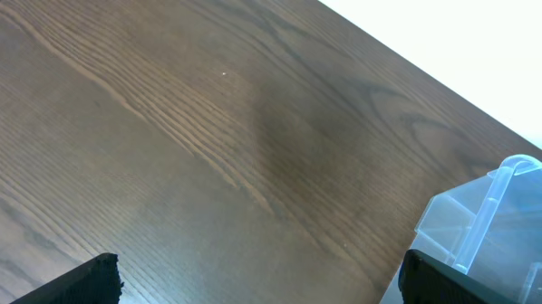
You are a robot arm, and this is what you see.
Is the container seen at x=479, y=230 to the gripper's left or to its right?
Right.
Still short of the container after the jaws advance 9.2 centimetres straight ahead?
Yes.
